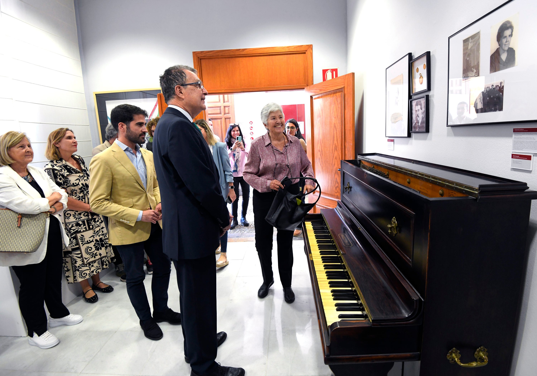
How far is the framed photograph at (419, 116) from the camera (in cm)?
191.4
